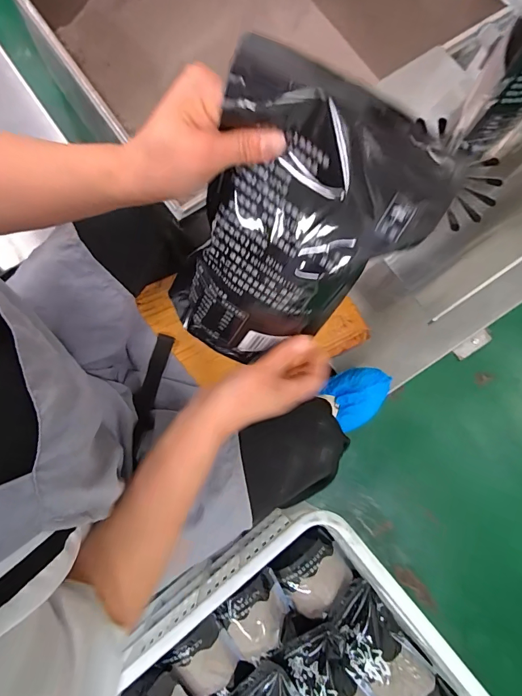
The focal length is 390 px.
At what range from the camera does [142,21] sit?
1109 millimetres

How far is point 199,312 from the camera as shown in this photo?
357 millimetres

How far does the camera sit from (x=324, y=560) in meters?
0.630

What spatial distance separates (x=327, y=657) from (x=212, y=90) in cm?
77.0

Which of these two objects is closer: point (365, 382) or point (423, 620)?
point (423, 620)

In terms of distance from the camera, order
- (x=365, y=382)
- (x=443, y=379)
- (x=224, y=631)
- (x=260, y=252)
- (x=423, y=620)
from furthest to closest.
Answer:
(x=443, y=379) > (x=365, y=382) > (x=224, y=631) > (x=423, y=620) > (x=260, y=252)

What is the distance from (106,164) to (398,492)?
840 millimetres

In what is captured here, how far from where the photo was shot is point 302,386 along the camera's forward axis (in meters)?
0.364

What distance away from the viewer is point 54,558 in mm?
189

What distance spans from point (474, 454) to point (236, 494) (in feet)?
2.459

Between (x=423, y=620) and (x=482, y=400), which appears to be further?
(x=482, y=400)

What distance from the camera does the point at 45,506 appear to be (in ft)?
0.631

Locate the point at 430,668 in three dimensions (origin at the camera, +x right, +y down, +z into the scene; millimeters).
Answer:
(278, 538, 626)

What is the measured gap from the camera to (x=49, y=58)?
1256 millimetres

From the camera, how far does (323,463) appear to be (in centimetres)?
38.6

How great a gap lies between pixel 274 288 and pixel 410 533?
75.2cm

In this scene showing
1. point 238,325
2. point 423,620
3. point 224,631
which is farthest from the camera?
point 224,631

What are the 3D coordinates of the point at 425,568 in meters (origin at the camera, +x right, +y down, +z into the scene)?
(0.336, 0.467, 0.803)

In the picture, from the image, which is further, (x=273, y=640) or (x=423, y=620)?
(x=273, y=640)

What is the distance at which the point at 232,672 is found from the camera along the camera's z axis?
59.8 cm

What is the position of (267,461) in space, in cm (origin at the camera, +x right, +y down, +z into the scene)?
(0.4, 11.3, 36.6)

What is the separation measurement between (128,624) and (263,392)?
0.212 m

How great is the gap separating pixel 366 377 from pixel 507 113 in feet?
1.459
